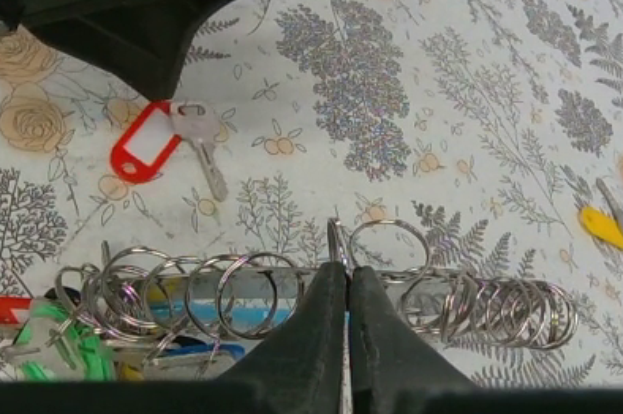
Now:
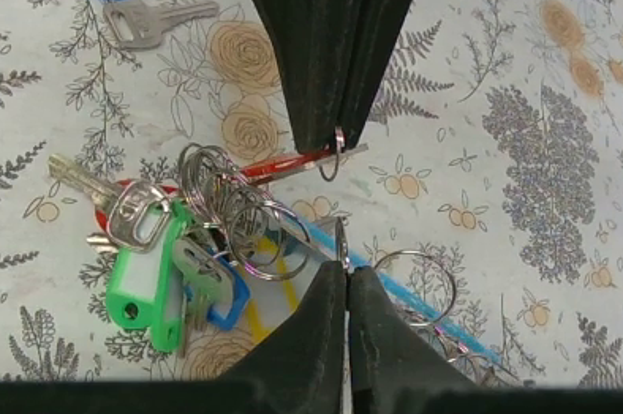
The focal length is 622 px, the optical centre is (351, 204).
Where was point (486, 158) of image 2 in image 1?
[289, 82]
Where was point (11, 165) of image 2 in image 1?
out of view
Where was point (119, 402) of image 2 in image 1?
on the gripper
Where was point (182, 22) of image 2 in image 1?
out of view
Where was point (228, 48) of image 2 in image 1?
out of view
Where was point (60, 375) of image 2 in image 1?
out of view
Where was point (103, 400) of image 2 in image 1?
on the gripper
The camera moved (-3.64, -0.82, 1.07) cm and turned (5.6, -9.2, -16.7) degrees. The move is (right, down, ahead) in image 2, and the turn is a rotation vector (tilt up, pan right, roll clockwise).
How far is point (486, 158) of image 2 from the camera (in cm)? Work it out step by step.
Same point in image 1: (289, 82)
Lens distortion: small
With the camera's turn undone = (289, 82) rotated by (-5.6, 9.2, 16.7) degrees = (416, 145)
Parallax in x = 416 - 486 = -70 px
Pixels from centre = 416 - 351 = 65 px
Depth = (focal length * move right - pixels from centre * move ahead) / parallax = (622 * (-3.64) - 65 * 1.07) / (-70) = (-2264.08 - 69.55) / (-70) = -2333.63 / (-70) = 33.3 cm
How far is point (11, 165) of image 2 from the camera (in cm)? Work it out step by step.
Same point in image 1: out of view, so can't triangulate
Depth: about 22.0 cm
